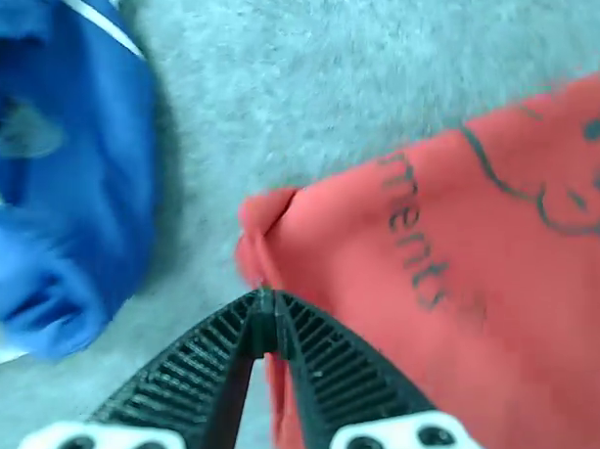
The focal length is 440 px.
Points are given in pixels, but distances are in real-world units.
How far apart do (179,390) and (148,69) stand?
149 millimetres

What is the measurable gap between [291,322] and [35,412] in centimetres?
15.9

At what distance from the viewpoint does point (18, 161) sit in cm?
15.6

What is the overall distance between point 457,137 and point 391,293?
6.7cm

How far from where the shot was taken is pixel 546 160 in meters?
0.174

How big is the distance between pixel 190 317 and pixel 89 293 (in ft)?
0.202

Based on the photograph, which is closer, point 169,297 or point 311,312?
point 311,312

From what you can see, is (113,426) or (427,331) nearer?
(113,426)

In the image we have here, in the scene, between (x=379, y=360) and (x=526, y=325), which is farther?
(x=526, y=325)

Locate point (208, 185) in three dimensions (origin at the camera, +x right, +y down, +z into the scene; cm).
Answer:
(-4.0, -1.7, 19.3)

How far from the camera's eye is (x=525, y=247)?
0.175m

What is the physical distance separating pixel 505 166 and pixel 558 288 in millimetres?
51

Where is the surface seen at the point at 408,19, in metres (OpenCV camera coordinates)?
(0.045, -0.086, 0.188)

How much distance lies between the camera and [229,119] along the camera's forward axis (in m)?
0.193

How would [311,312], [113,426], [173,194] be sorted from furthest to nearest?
[173,194] → [311,312] → [113,426]

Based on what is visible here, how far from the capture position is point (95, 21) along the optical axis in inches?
7.12

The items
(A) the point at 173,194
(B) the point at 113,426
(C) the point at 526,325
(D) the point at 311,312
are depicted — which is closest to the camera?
(B) the point at 113,426

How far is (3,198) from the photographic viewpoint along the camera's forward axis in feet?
0.493

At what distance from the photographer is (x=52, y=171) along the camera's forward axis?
161 mm

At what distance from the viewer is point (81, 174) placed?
0.164 metres

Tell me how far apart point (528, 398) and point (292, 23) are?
17.8 cm

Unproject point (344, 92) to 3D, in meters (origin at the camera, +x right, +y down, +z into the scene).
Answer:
(0.019, -0.056, 0.189)

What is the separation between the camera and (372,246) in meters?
0.178
